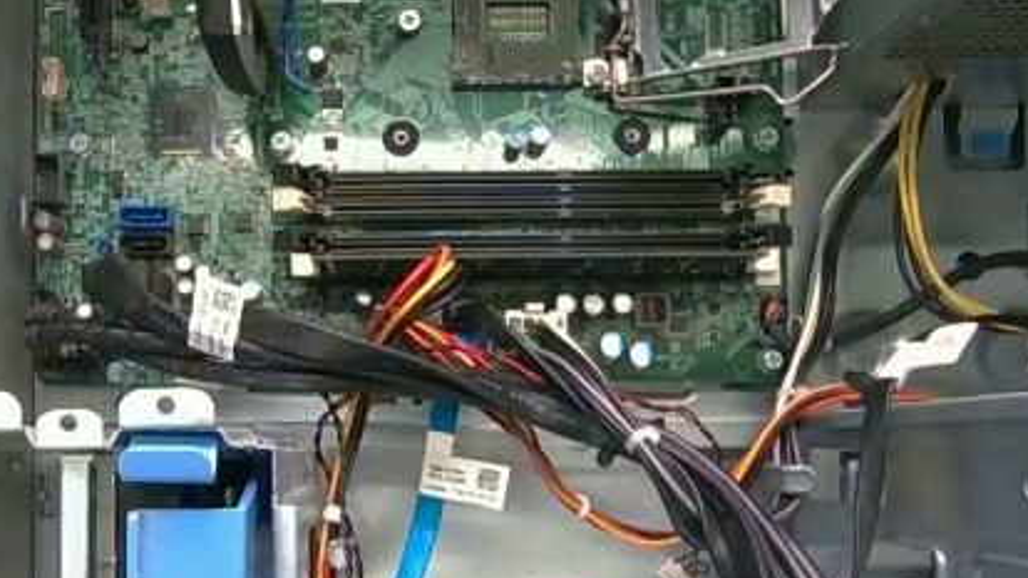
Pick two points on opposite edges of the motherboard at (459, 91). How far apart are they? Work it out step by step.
Actual size ≈ 24.3 cm
Edge pixels: (41, 74), (787, 106)
Size in pixels = sqrt((787 - 41)^2 + (106 - 74)^2) = 747 px
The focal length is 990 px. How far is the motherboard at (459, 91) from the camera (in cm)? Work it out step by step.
Distance from the camera = focal length * actual size / size in pixels = 990 * 24.3 / 747 = 32.2 cm
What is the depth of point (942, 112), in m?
0.327
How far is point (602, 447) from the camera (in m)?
0.265
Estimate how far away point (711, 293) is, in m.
0.318
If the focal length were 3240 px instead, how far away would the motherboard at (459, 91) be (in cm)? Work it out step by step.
Distance from the camera = focal length * actual size / size in pixels = 3240 * 24.3 / 747 = 105.4 cm
